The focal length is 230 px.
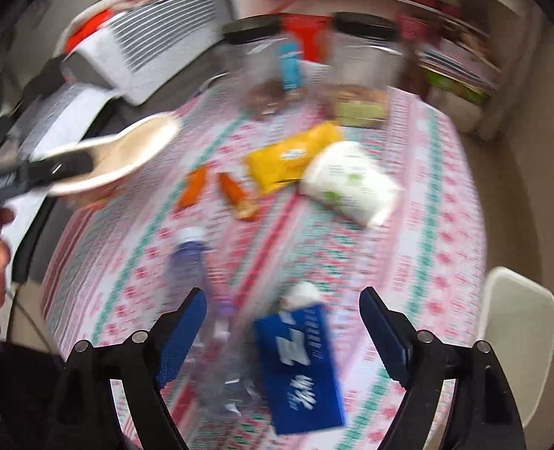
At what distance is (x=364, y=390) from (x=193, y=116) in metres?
0.488

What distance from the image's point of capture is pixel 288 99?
0.315m

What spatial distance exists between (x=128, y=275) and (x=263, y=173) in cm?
21.1

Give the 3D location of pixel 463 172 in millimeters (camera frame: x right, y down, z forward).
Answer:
(285, -83, 253)

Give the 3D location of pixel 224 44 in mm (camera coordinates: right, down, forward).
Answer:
(-73, -243, 228)

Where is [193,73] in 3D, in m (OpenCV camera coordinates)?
(-0.350, -0.628, 0.739)

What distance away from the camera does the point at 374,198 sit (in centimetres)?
18.9

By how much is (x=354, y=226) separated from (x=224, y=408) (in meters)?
0.230

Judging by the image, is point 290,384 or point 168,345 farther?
point 290,384

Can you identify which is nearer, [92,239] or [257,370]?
[257,370]

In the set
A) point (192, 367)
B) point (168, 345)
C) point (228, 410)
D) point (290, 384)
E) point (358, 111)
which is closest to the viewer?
point (168, 345)

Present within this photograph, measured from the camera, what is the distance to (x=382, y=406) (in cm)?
14.2

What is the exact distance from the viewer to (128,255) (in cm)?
24.7

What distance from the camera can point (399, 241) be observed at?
0.213m

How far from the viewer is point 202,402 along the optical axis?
6.36 inches

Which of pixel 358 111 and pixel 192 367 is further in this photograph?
pixel 358 111

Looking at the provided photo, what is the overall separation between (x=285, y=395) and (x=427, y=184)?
27.9cm

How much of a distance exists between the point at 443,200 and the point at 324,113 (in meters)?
0.216

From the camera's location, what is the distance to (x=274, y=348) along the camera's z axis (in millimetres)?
151

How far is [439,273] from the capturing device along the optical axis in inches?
7.51

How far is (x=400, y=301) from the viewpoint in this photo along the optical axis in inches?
7.33

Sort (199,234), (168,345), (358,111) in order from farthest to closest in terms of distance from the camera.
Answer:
(358,111) > (199,234) > (168,345)

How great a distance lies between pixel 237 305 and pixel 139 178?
25.7 centimetres
